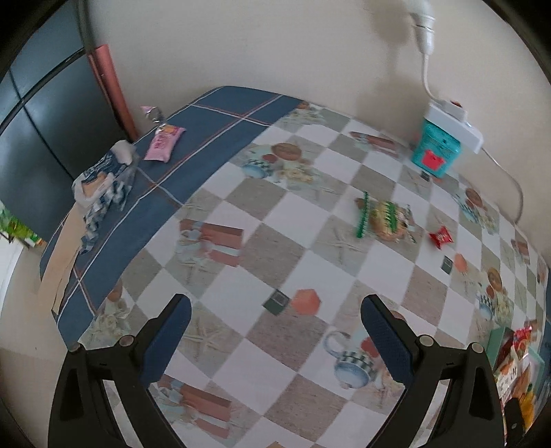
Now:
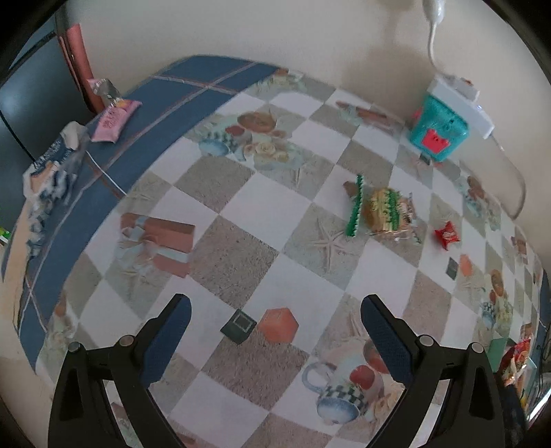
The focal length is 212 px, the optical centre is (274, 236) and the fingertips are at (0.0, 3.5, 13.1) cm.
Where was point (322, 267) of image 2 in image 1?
[338, 260]
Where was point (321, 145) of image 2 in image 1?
[337, 170]
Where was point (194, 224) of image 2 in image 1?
[242, 228]
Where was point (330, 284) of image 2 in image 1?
[345, 272]
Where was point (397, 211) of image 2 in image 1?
[395, 218]
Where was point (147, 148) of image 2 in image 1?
[197, 169]
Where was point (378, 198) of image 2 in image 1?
[380, 209]
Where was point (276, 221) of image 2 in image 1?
[304, 227]
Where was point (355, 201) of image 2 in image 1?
[362, 212]
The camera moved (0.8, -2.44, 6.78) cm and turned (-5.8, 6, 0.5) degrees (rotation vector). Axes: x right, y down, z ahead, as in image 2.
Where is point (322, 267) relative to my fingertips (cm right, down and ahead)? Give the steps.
In image 1: (338, 260)
Lens distortion: small
With the camera's turn undone = (338, 260) rotated by (5.8, -6, -0.5) degrees = (314, 238)
Disparity in y = 238 - 267 = -29 px
Pixels from centre = 238 - 236 = 2 px
Depth = (focal length × move down - pixels from centre × move ahead) / disparity = (212 × (-2.44) - 2 × 6.78) / (-29) = (-517.28 - 13.56) / (-29) = -530.84 / (-29) = 18.3 cm
Right of the camera = (x - centre x) × depth / focal length = (322 - 274) × 18.3 / 212 = 4.1 cm
Down from the camera = (y - centre y) × depth / focal length = (267 - 236) × 18.3 / 212 = 2.7 cm
Offset = (right, down, depth) - fingertips = (4.1, 2.7, 18.3) - (0.0, 3.5, 13.1) = (4.1, -0.8, 5.2) cm
Is that point where the fingertips would close? no
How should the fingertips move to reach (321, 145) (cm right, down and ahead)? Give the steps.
In image 1: (337, 170)
Lens distortion: small
With the camera's turn undone = (337, 170) rotated by (5.8, -6, -0.5) degrees = (315, 147)
Disparity in x = 315 - 321 = -6 px, too small to triangulate
Depth by eye ≈ 24.0 cm
Right of the camera ≈ 5.8 cm
Down from the camera ≈ -11.3 cm
Offset = (right, down, depth) - fingertips = (5.8, -11.3, 24.0) - (0.0, 3.5, 13.1) = (5.8, -14.8, 10.9) cm
Is that point where the fingertips would close? no
